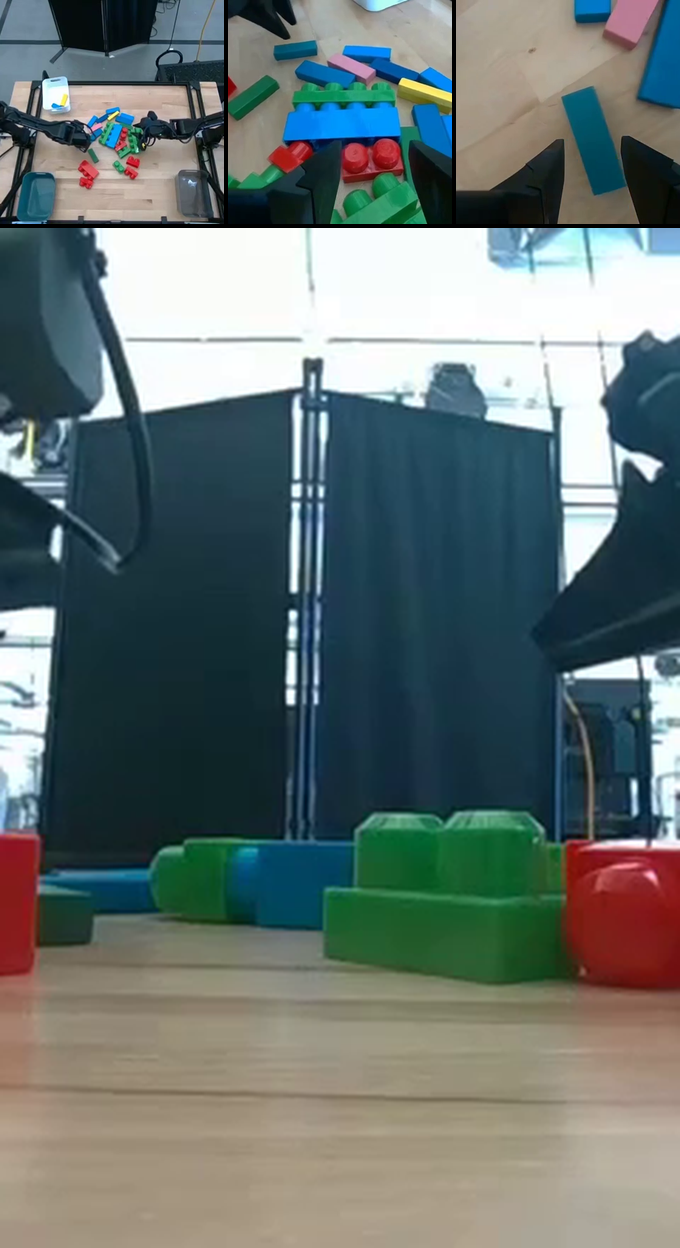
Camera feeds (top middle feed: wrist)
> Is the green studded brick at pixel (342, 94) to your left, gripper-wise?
Yes.
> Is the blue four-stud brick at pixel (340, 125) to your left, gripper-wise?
Yes.
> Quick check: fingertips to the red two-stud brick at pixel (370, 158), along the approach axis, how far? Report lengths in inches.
About 3.3 inches.
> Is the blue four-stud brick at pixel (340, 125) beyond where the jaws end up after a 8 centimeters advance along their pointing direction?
Yes.
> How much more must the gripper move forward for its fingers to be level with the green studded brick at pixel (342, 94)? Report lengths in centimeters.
About 14.5 centimeters.
